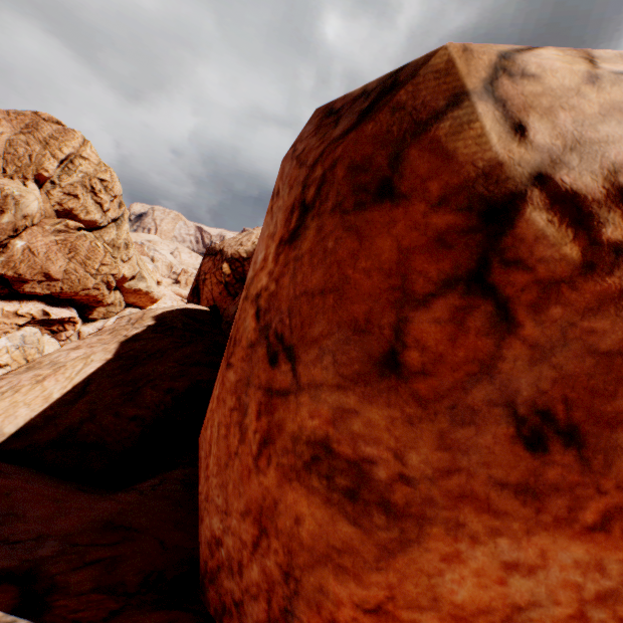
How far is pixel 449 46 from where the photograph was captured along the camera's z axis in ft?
7.73

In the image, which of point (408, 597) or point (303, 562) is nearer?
point (408, 597)

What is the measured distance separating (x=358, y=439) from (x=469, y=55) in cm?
302

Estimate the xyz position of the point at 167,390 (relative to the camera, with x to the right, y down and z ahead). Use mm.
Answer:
(-5252, 2873, 11679)

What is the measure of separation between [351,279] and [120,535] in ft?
23.1

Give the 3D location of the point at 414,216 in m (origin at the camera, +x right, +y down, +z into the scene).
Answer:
(0.74, -0.68, 2.31)

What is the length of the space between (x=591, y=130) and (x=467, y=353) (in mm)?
1710

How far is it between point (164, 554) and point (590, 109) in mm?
8269

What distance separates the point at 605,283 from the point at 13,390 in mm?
15933

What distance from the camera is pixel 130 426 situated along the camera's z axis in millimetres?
10805

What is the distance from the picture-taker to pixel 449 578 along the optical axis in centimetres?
253

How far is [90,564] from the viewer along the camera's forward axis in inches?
205

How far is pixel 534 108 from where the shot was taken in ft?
7.25

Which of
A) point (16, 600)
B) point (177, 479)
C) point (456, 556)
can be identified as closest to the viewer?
point (456, 556)

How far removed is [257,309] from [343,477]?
77.3 inches

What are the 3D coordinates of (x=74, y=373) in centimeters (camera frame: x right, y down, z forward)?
(-908, 237, 1227)

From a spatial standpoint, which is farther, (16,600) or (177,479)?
(177,479)

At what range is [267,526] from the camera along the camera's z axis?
355 cm

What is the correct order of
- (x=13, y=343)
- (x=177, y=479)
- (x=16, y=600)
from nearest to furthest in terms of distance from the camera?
(x=16, y=600)
(x=177, y=479)
(x=13, y=343)

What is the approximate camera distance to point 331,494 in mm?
2809

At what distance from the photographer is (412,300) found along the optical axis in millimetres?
2358

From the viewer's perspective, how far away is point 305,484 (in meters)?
2.98

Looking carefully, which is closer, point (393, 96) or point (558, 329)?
point (558, 329)
